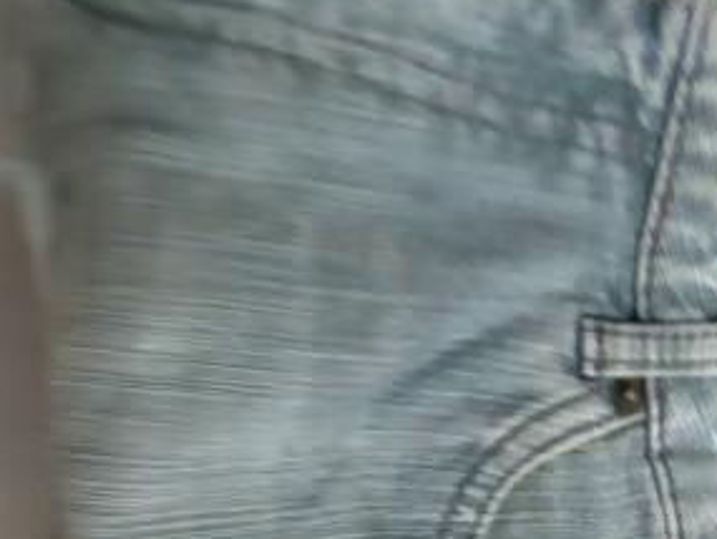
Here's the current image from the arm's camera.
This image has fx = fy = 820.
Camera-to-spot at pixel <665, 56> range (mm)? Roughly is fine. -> It's roughly 169mm from the lens.
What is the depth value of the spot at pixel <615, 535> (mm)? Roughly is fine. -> The camera is 171mm from the spot at pixel <615, 535>.
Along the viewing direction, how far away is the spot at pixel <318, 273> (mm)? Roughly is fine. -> Roughly 166mm from the viewpoint.
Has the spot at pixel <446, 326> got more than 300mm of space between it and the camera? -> nope
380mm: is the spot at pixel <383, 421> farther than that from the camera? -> nope
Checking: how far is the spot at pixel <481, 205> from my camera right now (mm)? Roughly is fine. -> Maybe 172mm.
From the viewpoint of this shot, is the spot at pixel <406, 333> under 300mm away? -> yep
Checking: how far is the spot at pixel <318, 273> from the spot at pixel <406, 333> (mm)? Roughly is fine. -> About 22mm.
